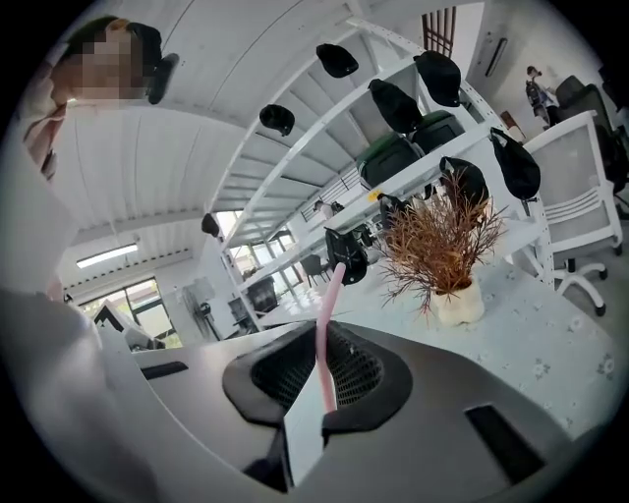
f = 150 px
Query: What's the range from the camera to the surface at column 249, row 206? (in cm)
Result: 92.0
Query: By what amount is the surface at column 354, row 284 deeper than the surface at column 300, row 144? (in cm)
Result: 28.2
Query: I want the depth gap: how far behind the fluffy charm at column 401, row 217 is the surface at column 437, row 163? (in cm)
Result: No fluffy charm in view
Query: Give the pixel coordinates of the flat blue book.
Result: Not in view
